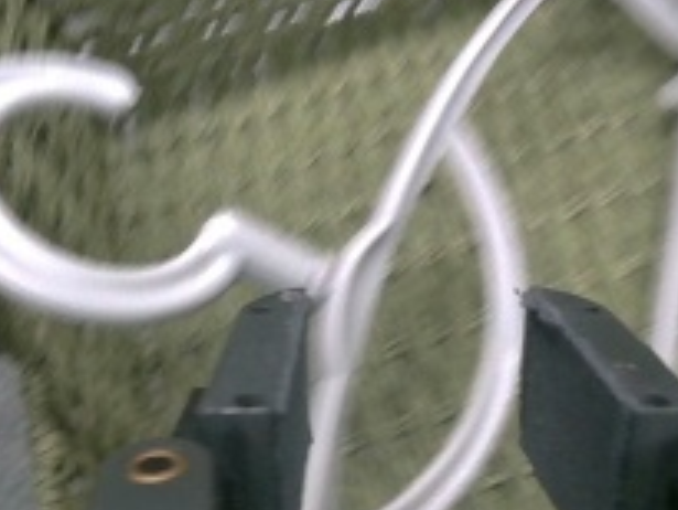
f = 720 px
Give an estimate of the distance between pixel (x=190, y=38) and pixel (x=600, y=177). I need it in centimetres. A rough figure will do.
About 16 centimetres apart.
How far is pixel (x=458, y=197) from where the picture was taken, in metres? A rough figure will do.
It's roughly 0.24 metres from the lens.
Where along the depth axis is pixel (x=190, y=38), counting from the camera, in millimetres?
275 millimetres.
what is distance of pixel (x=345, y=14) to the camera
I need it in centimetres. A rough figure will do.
28 centimetres from the camera.
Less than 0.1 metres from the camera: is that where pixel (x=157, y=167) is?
no
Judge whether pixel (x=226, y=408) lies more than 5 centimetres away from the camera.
yes
